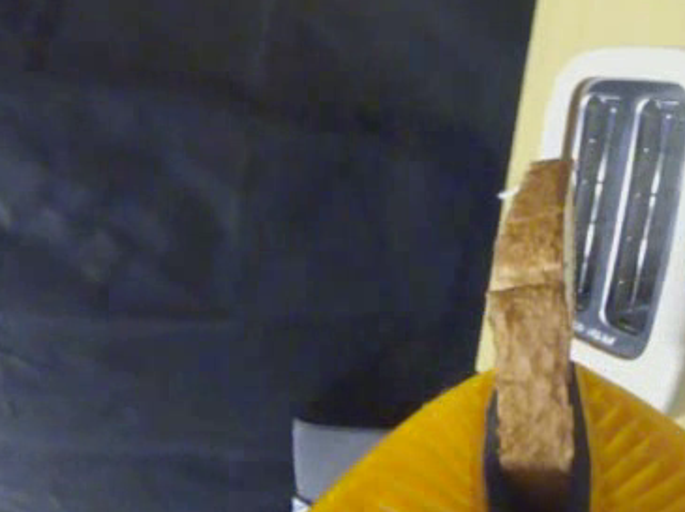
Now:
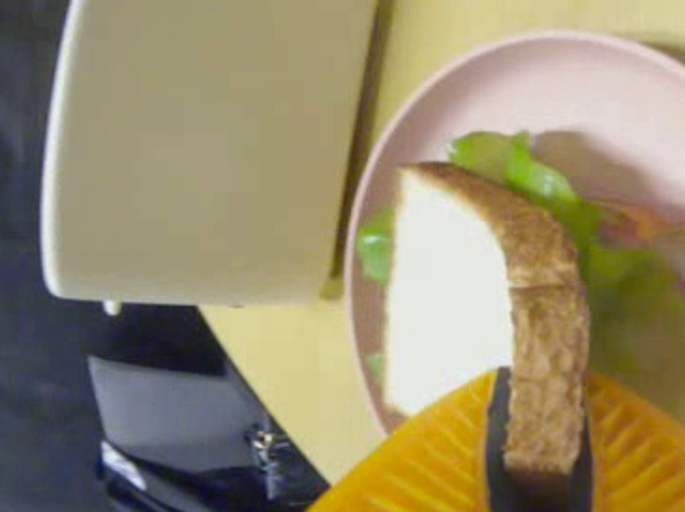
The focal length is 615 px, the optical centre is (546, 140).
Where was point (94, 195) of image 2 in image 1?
out of view
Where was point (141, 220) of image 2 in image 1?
out of view
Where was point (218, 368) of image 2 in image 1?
hidden
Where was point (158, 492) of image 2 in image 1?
out of view
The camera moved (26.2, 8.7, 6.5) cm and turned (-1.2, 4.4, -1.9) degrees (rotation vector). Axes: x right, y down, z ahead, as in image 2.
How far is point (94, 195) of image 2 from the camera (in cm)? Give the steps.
Match in image 1: out of view, so can't triangulate
Estimated depth ≈ 22.8 cm
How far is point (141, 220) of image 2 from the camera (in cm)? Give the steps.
Match in image 1: out of view, so can't triangulate
Estimated depth ≈ 24.8 cm
